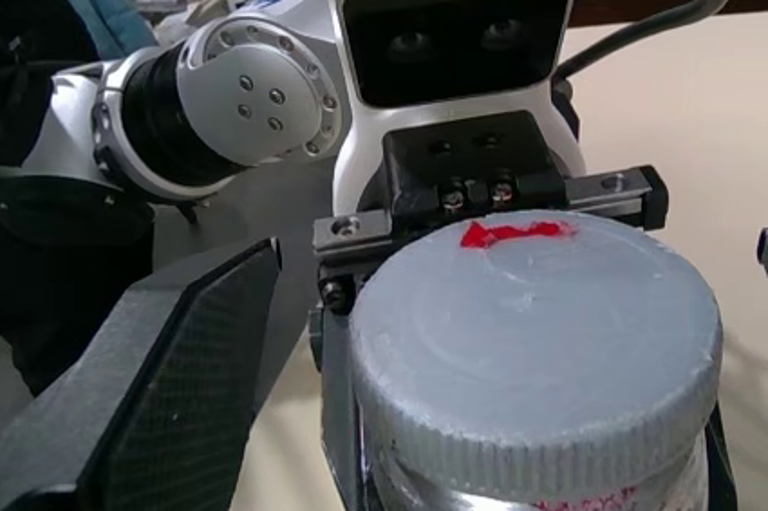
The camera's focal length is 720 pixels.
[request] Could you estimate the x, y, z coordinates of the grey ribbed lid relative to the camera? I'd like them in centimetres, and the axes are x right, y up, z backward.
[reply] (0.7, -1.9, -7.9)
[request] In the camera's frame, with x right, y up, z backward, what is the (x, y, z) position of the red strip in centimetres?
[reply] (0.1, -0.7, -10.3)
